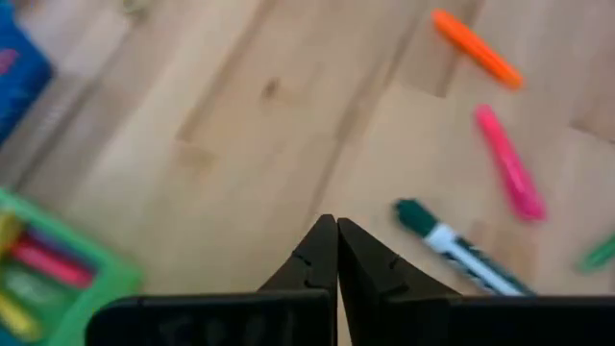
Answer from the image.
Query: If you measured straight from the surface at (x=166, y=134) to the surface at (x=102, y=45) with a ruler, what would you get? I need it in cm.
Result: 11.3 cm
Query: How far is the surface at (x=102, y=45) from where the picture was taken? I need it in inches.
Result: 10.7 in
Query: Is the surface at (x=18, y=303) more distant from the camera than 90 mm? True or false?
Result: true
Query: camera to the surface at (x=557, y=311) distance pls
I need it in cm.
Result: 3.6 cm
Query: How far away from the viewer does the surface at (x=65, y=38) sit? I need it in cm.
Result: 27.5 cm
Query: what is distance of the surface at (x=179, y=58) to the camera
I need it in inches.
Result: 10.4 in
